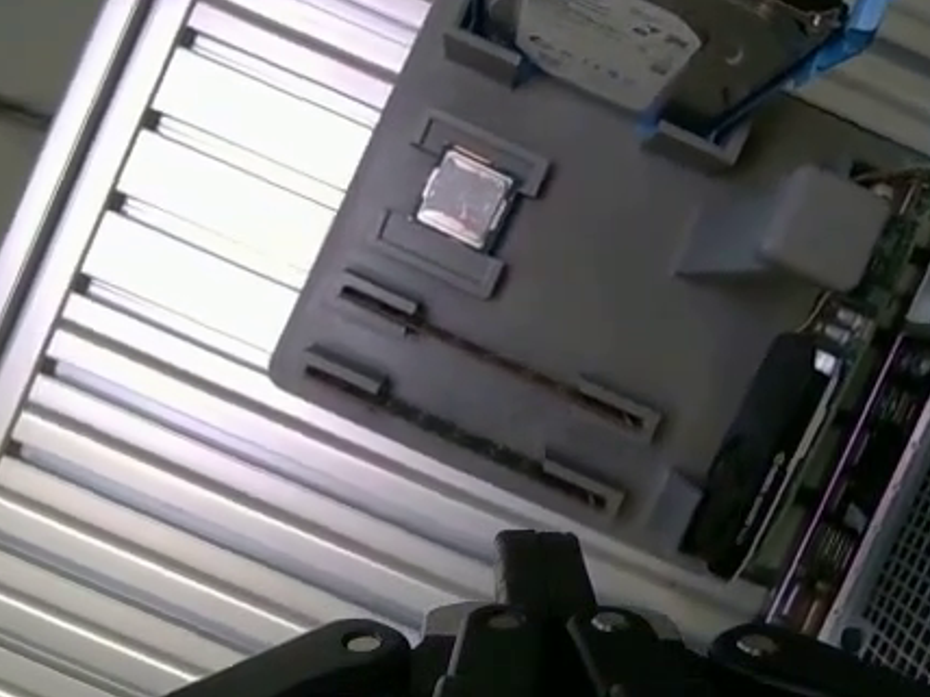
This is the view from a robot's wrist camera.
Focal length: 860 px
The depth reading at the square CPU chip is 36 centimeters.
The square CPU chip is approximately 3 centimeters in width.
